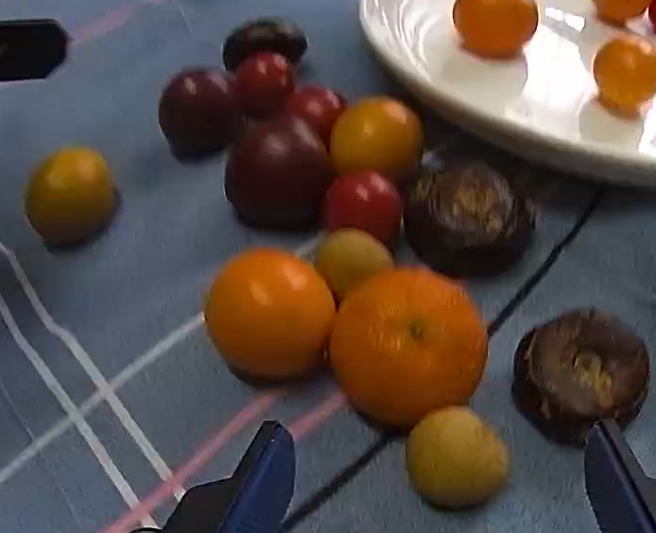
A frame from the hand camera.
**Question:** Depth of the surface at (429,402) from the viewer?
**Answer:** 148 millimeters.

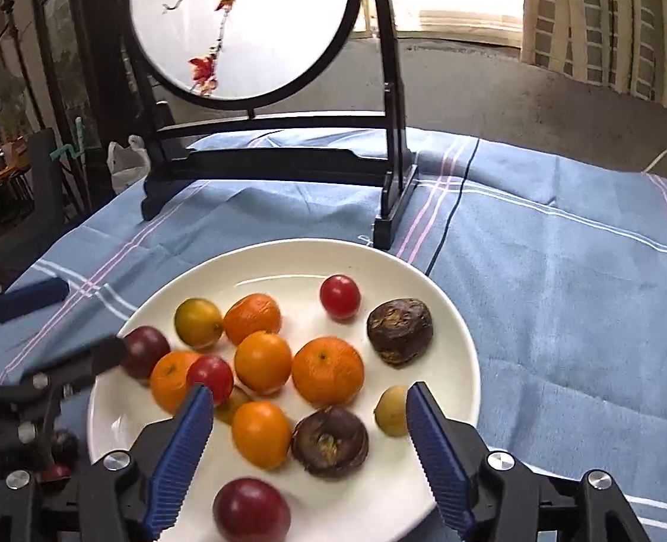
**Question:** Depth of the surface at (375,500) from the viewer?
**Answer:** 162 millimeters.

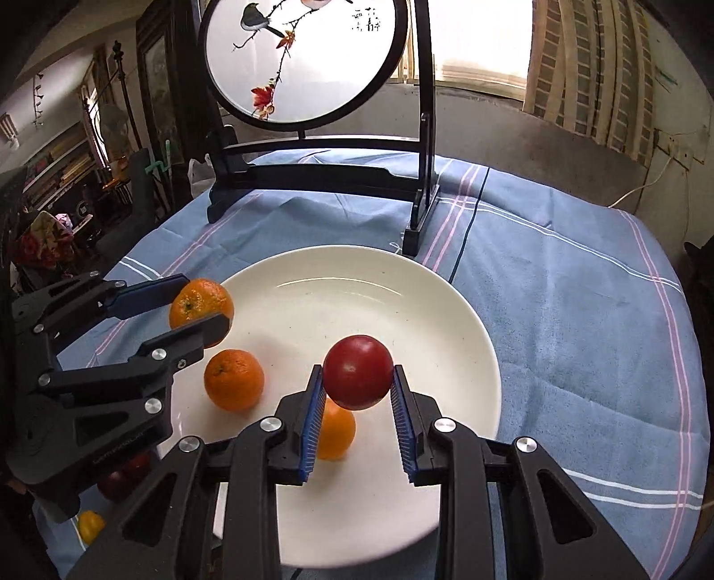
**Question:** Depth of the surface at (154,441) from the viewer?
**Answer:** 70 millimeters.

